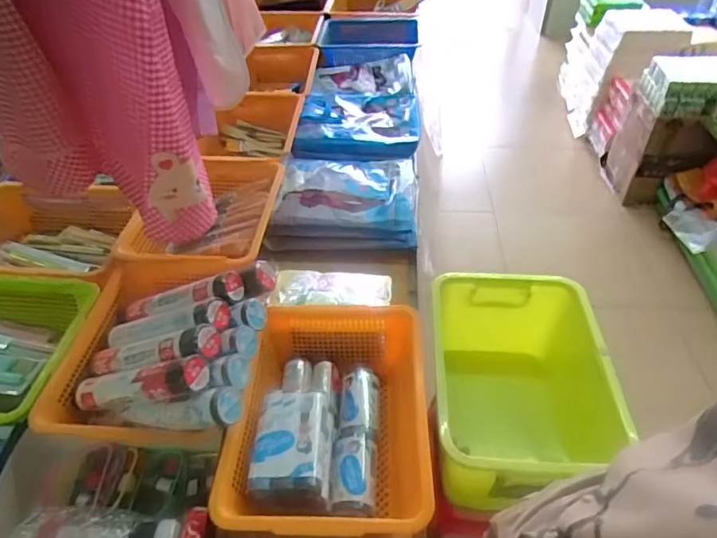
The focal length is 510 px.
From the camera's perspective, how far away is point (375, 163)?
1275mm

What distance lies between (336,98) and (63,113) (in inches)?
34.53

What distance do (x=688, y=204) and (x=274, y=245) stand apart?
1.829m

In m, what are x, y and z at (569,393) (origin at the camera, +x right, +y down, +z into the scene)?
(0.604, 0.358, 1.466)

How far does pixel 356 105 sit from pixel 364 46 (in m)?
0.444

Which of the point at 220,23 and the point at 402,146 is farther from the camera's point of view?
the point at 402,146

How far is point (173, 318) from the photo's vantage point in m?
0.819

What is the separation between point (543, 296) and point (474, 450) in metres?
0.565

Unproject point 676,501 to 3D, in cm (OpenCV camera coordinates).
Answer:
(17.6, 12.9, 28.4)

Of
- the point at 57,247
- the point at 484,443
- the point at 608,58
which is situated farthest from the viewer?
the point at 608,58

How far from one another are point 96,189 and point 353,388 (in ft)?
2.488

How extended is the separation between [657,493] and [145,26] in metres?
0.663

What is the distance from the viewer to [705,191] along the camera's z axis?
2096 millimetres

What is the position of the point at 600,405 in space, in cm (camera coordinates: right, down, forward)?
(69.8, 39.5, 147.8)

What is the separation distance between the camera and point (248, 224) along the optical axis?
1.079 metres

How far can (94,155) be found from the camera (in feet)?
2.561

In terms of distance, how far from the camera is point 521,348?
138.9 centimetres

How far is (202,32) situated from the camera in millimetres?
844

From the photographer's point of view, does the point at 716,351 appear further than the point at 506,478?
Yes

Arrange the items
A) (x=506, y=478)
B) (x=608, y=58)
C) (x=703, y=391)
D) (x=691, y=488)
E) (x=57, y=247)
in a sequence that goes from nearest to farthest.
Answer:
(x=691, y=488) → (x=506, y=478) → (x=57, y=247) → (x=703, y=391) → (x=608, y=58)

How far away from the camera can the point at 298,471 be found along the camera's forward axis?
682 millimetres

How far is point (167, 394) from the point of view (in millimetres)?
703

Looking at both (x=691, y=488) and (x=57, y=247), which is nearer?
(x=691, y=488)
